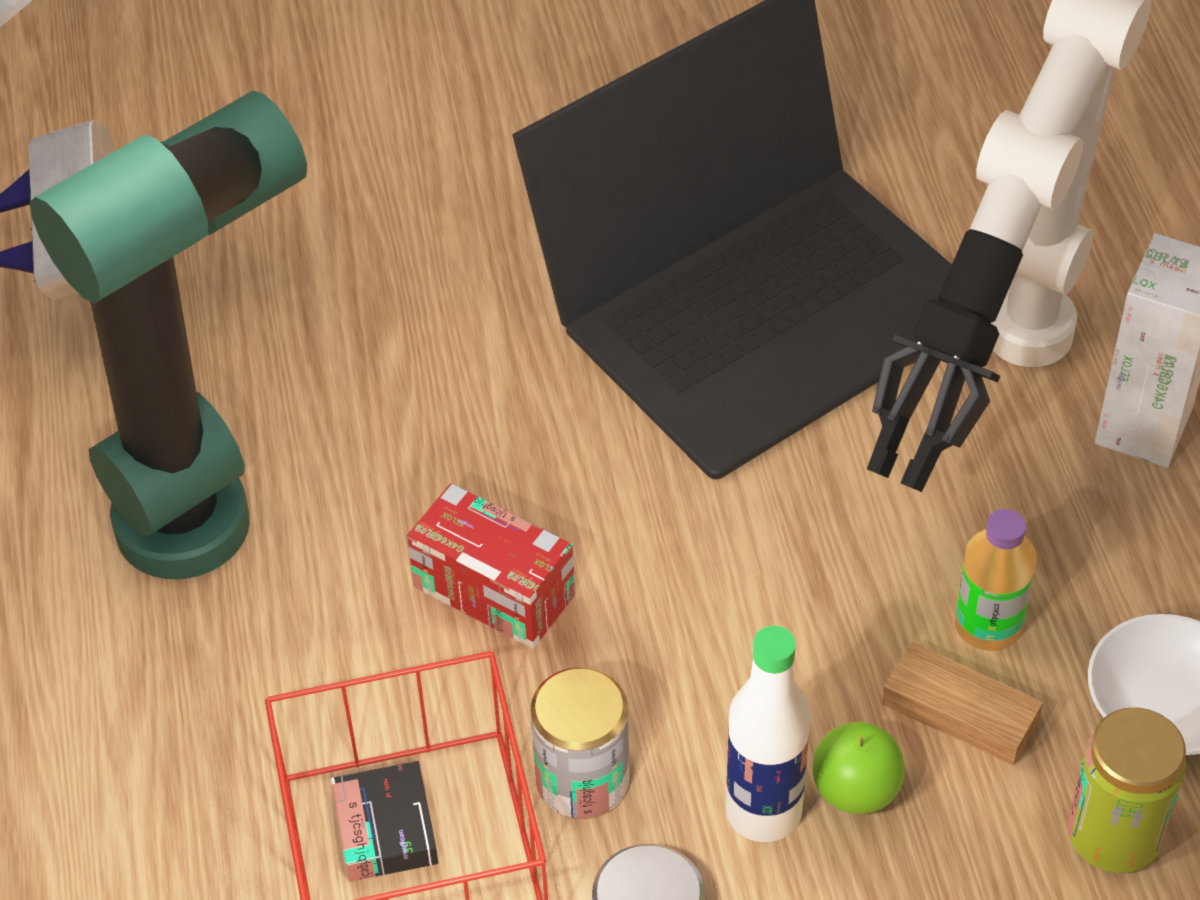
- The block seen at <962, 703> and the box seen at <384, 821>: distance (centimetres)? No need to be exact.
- 47 cm.
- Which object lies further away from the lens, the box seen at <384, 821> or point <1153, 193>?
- Point <1153, 193>.
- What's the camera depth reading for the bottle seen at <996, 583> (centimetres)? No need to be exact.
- 196 cm.
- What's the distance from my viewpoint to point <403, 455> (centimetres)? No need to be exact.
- 217 cm.
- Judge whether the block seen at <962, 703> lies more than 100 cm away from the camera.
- Yep.
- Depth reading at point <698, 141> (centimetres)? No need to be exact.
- 225 cm.
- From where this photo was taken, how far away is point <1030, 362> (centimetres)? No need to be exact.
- 221 cm.
